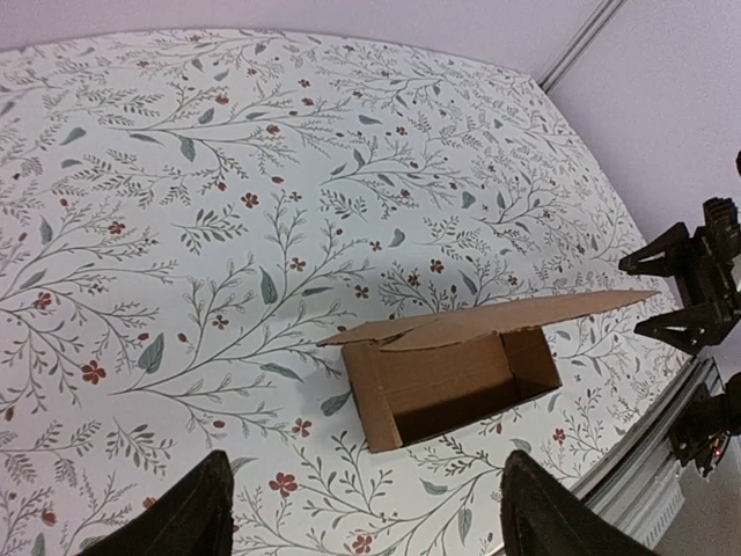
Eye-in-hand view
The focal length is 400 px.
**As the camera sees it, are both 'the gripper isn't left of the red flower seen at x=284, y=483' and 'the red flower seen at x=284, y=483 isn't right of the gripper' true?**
yes

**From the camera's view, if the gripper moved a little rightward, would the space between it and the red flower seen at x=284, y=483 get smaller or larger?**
larger

